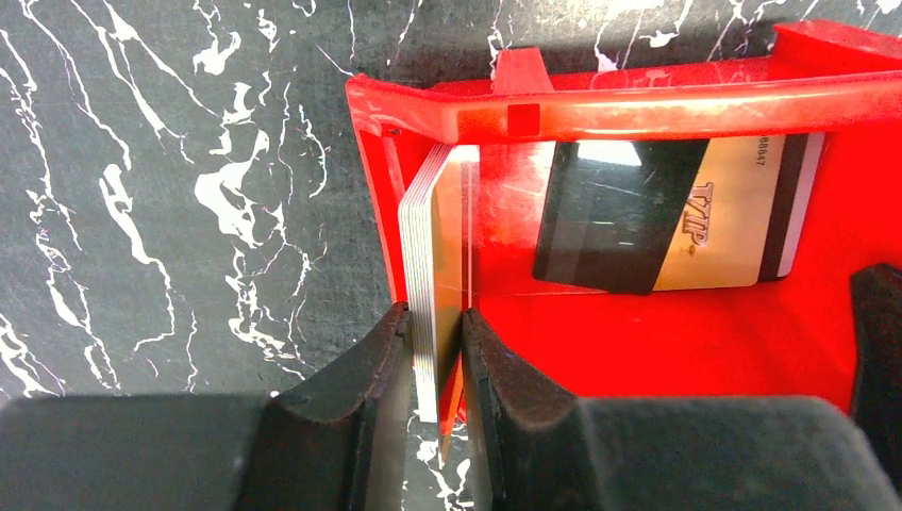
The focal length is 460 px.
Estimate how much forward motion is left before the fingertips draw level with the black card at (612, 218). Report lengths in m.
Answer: roughly 0.056 metres
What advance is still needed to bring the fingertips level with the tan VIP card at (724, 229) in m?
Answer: roughly 0.048 metres
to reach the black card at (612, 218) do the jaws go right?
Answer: yes
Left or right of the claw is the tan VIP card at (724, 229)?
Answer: right
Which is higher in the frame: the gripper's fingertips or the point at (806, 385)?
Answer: the gripper's fingertips
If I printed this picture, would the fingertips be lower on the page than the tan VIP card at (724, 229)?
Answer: yes
